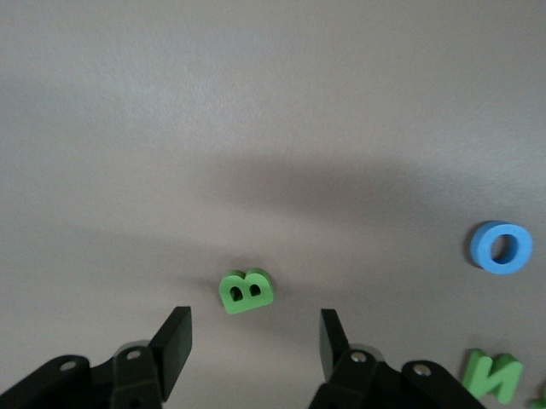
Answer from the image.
Prompt: What's nearer the camera in this picture, pixel (463, 45) or pixel (385, 331)?
Response: pixel (463, 45)

Prompt: Does pixel (509, 268) fall at a range of less than 9 centimetres from the camera?
Response: Nope.

Prompt: Pixel (218, 317) — depth? Use cm.
Response: 22.0

Prompt: does pixel (221, 243) exceed 34 centimetres in distance from the camera
Response: Nope.

Prompt: From the camera, how far is pixel (224, 343)? Use cm.
Response: 22.4

Prompt: Say the depth of pixel (481, 344). Use cm.
Response: 22.4

Prompt: Please compute the straight-line distance between pixel (224, 343) and pixel (221, 243). Use cm.
Response: 7.1

